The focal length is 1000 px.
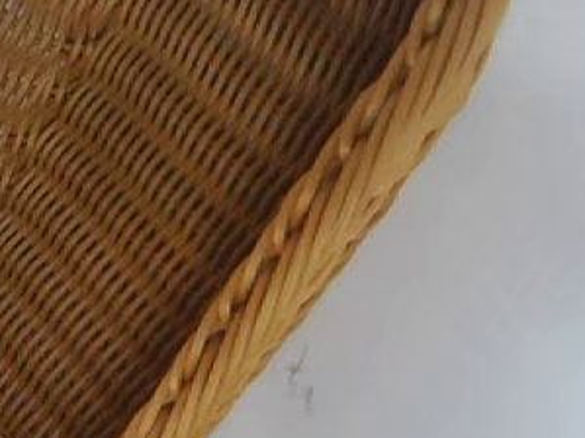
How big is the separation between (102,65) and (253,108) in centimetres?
6.6

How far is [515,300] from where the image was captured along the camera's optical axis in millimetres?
280

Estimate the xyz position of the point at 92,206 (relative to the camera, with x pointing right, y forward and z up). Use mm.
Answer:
(-70, 348, 5)

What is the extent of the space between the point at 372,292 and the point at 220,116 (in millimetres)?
77

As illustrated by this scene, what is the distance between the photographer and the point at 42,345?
1.156ft

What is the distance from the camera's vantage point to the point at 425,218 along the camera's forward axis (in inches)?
11.61

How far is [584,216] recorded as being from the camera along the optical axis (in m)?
0.275

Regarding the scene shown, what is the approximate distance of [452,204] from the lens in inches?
11.48

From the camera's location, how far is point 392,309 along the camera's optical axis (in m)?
0.296

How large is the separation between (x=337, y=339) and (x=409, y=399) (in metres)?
0.028

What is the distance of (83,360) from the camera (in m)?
0.343

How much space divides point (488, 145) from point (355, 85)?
4.3 cm

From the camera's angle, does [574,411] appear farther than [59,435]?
No

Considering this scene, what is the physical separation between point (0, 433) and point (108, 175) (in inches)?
4.05

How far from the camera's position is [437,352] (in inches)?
11.35

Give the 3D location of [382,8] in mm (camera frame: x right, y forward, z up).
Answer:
(26, 303, 61)

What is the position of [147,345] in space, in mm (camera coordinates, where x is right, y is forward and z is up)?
(-48, 331, -42)

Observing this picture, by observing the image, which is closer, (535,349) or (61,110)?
(535,349)

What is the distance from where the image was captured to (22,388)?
35.4 cm

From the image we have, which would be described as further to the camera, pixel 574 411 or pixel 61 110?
pixel 61 110

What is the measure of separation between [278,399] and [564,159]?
10.9cm
